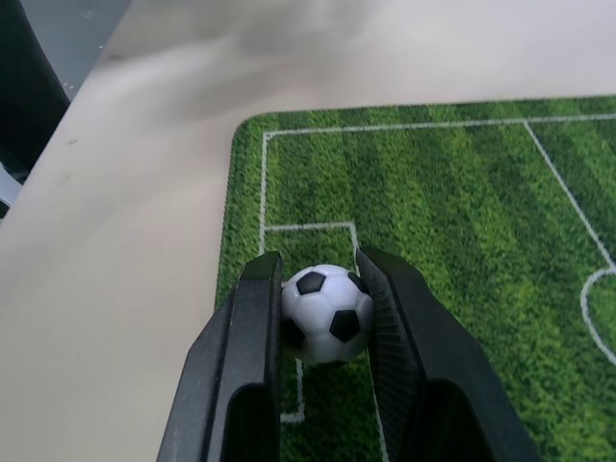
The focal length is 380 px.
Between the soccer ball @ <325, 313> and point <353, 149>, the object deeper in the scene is point <353, 149>.
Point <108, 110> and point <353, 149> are 0.124 meters apart.
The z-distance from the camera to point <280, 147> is 0.153 meters.
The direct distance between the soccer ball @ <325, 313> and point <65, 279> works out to 0.100 meters.
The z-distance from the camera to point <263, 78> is 0.189 meters.
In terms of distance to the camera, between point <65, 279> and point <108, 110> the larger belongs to point <108, 110>.
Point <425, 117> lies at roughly 0.157 meters from the camera.
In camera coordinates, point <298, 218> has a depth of 0.132 meters.
